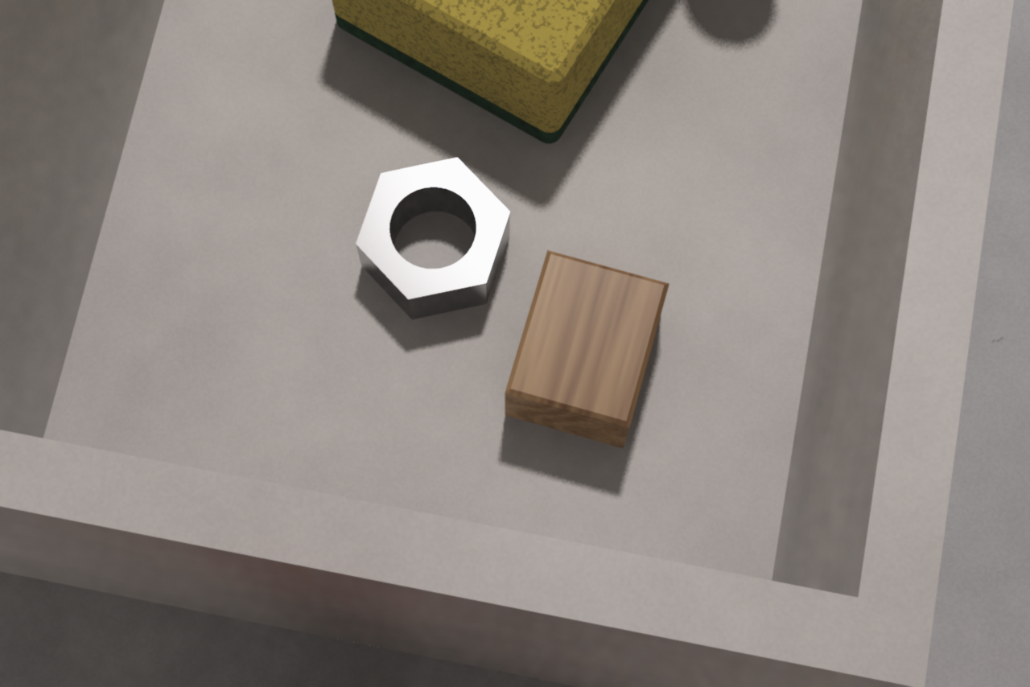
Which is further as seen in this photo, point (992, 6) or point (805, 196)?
point (805, 196)

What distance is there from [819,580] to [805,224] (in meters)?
0.12

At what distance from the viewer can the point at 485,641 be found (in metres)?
0.34

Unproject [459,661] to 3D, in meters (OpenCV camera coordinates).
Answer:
(-0.013, 0.073, 0.398)

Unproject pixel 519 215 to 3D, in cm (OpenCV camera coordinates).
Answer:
(0.1, -3.2, 42.9)

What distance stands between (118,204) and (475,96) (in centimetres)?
9.2

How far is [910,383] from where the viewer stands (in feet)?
0.97

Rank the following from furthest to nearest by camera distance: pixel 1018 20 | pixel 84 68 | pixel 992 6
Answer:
pixel 1018 20, pixel 84 68, pixel 992 6

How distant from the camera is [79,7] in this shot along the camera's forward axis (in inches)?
14.98

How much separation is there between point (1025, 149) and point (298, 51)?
0.606 ft

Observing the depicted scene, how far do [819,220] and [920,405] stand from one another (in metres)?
0.14

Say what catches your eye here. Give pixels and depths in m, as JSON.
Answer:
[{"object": "nut", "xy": [416, 199], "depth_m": 0.419}]

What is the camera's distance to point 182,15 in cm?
44.3

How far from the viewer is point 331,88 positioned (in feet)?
1.44

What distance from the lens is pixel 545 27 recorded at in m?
0.40

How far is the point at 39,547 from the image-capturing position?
13.38 inches

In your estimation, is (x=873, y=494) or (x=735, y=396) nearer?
(x=873, y=494)

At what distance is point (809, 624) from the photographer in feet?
0.94
